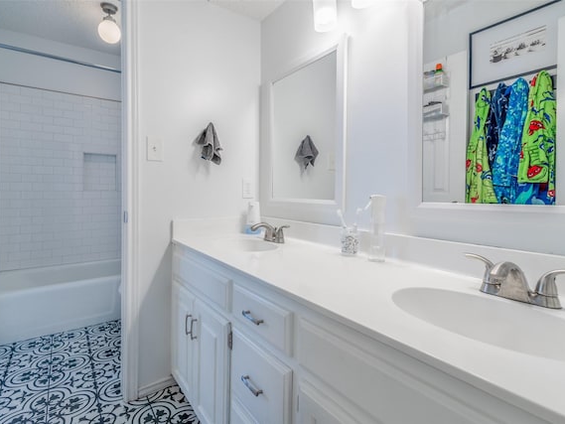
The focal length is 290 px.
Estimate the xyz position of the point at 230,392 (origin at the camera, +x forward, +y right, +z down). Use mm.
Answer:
(1086, -188, 664)

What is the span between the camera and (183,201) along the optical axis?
1720 mm

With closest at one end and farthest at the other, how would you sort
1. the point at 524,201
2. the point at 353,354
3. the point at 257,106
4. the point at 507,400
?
the point at 507,400
the point at 353,354
the point at 524,201
the point at 257,106

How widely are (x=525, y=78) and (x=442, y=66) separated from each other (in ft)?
0.89

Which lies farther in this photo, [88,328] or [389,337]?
[88,328]

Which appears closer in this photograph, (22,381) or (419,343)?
(419,343)

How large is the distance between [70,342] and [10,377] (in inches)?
16.7

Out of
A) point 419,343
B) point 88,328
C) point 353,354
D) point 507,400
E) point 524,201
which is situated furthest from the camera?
point 88,328

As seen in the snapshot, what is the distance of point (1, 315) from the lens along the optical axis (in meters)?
2.12

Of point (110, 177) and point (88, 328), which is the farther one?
point (110, 177)

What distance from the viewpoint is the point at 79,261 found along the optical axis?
2975 mm

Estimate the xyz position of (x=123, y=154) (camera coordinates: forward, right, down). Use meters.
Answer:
(1.54, -0.82, -0.30)

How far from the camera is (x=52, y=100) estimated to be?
281cm

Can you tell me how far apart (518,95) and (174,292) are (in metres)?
1.69

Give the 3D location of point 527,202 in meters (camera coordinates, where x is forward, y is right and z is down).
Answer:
(0.80, 0.69, -0.03)

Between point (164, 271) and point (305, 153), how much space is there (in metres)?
1.03

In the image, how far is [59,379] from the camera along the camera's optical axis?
5.76 feet

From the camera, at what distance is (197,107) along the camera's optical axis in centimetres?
175

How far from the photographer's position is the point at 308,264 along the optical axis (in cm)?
110

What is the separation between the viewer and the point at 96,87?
2982 millimetres

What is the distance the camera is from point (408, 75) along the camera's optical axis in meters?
1.08

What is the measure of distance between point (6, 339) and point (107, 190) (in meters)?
1.49

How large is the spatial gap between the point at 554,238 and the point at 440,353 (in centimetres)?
57
